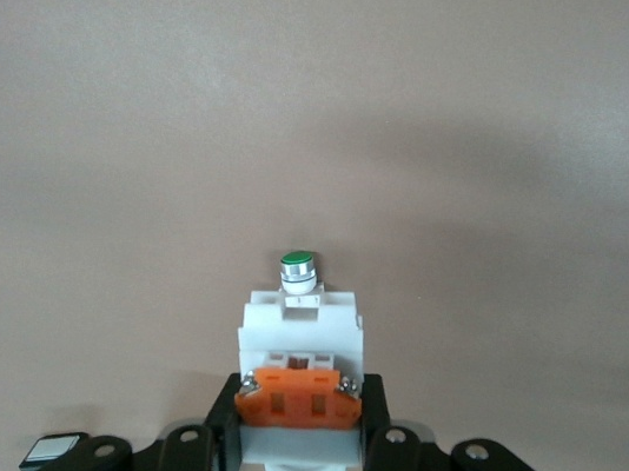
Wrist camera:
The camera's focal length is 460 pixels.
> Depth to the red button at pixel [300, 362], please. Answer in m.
0.146 m
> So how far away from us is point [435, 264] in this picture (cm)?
37.4 cm
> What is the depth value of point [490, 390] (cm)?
40.2 cm
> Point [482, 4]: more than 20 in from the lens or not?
no
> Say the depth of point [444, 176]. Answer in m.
0.354 m
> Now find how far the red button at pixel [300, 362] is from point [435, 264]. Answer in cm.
25.1 cm
